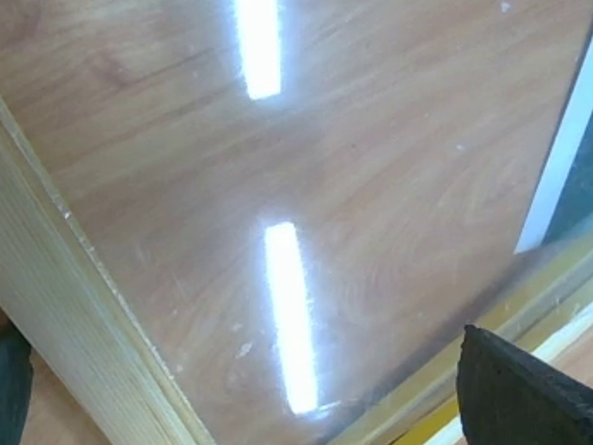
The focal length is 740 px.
Tell me the distance from the viewpoint to the surface at (x=35, y=267). Answer in cm.
13.5 centimetres

Is the surface at (x=196, y=182) nearer the camera than the surface at (x=442, y=351), or is it the reverse?
The surface at (x=196, y=182)

camera to the surface at (x=238, y=57) distance pls
Answer in cm.
15.5 centimetres

From the surface at (x=191, y=444), how far is the surface at (x=134, y=354) in cm?
4.0 centimetres

Report the depth value at the surface at (x=134, y=354). Answer in cm.
16.0 centimetres

Does the gap between the lens and the surface at (x=191, y=444) exceed 13 centimetres? Answer yes or no.
Yes

Estimate the camera's range to the surface at (x=413, y=83). Answer in cm.
19.5 centimetres

